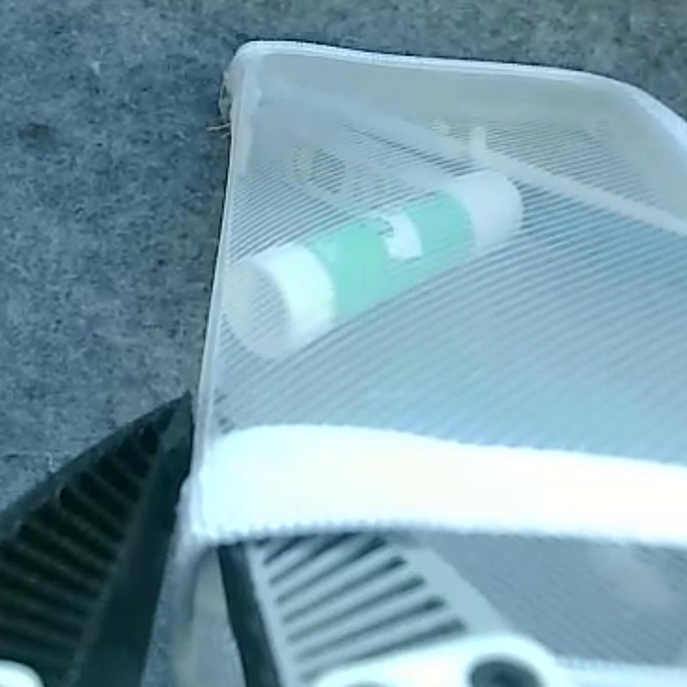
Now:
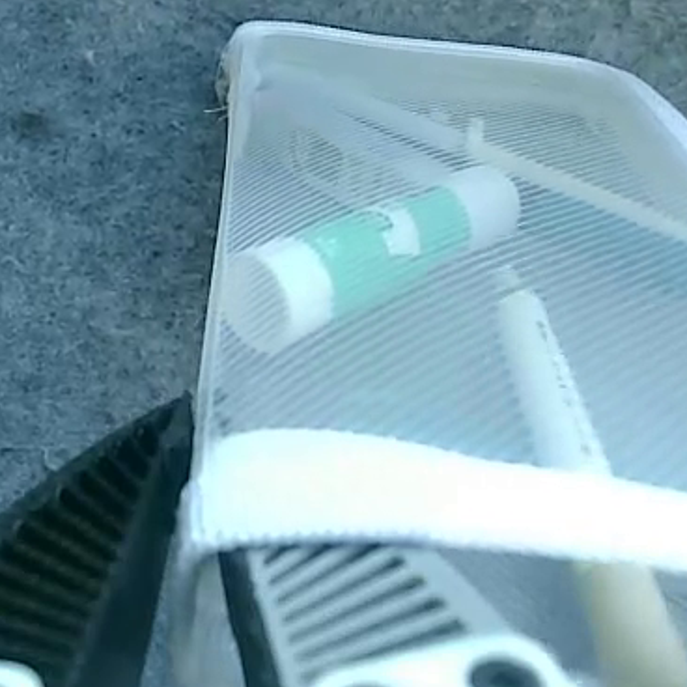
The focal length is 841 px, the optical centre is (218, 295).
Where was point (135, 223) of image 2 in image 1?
[140, 231]
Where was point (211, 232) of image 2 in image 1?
[214, 241]
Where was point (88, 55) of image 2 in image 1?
[94, 66]
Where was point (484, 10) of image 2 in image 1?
[485, 23]
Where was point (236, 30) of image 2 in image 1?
[238, 48]
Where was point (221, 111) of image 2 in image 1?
[223, 128]
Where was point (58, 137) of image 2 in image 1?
[64, 146]
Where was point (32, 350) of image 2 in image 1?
[37, 357]
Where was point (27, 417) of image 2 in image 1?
[32, 424]
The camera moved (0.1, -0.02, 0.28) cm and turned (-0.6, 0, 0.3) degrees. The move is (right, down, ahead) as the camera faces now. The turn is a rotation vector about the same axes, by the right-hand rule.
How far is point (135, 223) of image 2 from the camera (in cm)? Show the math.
In image 1: (140, 231)
Lens distortion: small
Without the rotation = (140, 231) rotated by (0.6, 0, -0.3) degrees = (140, 223)
Shift in x = 140 − 135 = 5 px, too small to triangulate
Estimated depth ≈ 26.9 cm
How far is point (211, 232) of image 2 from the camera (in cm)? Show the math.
In image 1: (214, 241)
Lens distortion: small
Without the rotation = (214, 241) rotated by (0.6, 0, -0.3) degrees = (214, 232)
Shift in x = 214 − 211 = 3 px, too small to triangulate
Estimated depth ≈ 26.6 cm
